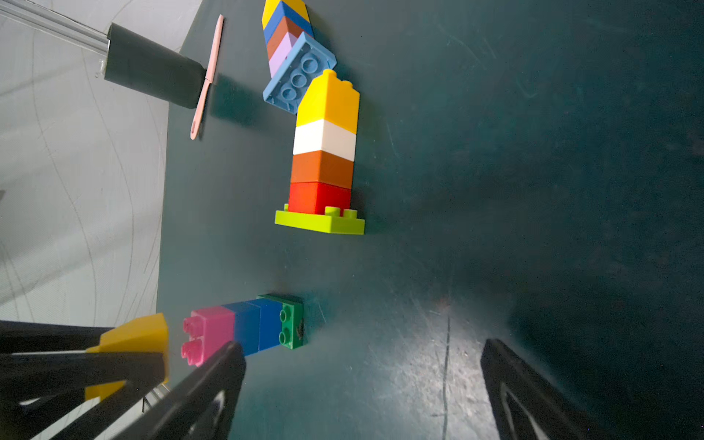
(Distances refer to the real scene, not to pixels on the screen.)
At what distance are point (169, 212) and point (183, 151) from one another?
0.130 m

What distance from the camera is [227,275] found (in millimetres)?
308

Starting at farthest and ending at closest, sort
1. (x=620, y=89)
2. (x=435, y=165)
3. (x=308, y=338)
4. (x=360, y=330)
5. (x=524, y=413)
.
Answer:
1. (x=308, y=338)
2. (x=360, y=330)
3. (x=435, y=165)
4. (x=620, y=89)
5. (x=524, y=413)

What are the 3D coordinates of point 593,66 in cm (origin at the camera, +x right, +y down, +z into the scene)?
(9.7, -5.7, 10.0)

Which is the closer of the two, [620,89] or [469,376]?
[620,89]

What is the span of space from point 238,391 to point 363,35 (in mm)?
223

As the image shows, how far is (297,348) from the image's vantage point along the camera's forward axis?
206 mm

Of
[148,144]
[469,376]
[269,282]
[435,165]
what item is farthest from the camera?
[148,144]

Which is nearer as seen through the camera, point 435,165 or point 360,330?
point 435,165

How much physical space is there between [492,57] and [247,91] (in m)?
0.304

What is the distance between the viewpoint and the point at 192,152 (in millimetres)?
471

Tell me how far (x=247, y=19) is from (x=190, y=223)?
0.314 m

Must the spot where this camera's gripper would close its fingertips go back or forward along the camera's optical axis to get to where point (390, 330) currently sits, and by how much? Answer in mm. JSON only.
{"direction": "forward", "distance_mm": 55}

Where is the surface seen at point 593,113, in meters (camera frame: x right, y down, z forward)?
(0.096, -0.039, 0.099)

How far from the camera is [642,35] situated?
0.092 meters

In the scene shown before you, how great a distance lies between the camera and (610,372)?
8.9 cm

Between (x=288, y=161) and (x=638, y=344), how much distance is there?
24.7cm

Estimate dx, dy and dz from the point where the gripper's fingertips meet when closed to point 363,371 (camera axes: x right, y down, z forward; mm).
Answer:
(5, 43, 65)

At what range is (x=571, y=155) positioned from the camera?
0.102 m

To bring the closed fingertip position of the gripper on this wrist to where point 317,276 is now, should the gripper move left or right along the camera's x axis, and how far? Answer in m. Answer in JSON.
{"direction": "left", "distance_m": 0.031}

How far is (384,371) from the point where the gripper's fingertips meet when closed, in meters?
0.068

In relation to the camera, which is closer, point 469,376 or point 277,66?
point 469,376

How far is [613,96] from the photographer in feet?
0.314

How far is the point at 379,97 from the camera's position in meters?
0.174

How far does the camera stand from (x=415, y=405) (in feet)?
0.444

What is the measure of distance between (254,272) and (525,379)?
24.8 centimetres

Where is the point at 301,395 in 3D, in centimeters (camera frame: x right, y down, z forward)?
(-4.3, 13.2, 19.6)
